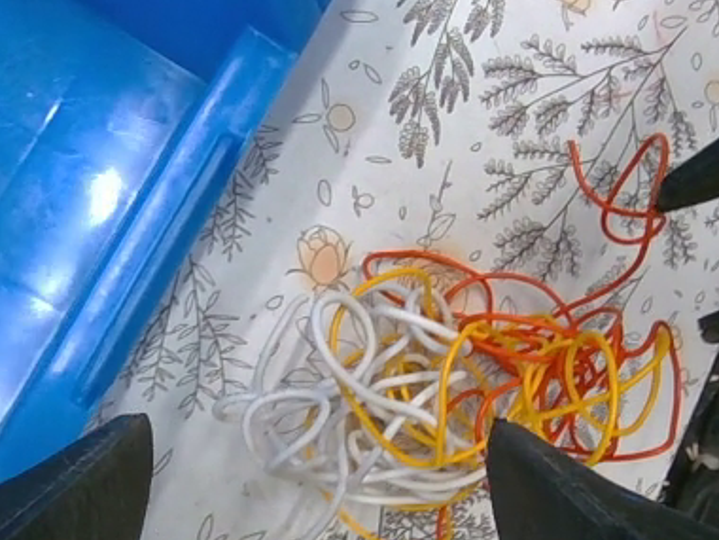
The distance from the camera to the surface at (602, 412) comes out to 267 millimetres.
Comparing the surface at (619, 173) and the surface at (156, 378), the more distant object is the surface at (619, 173).
From the lens, the surface at (634, 431) is about 272 millimetres away.
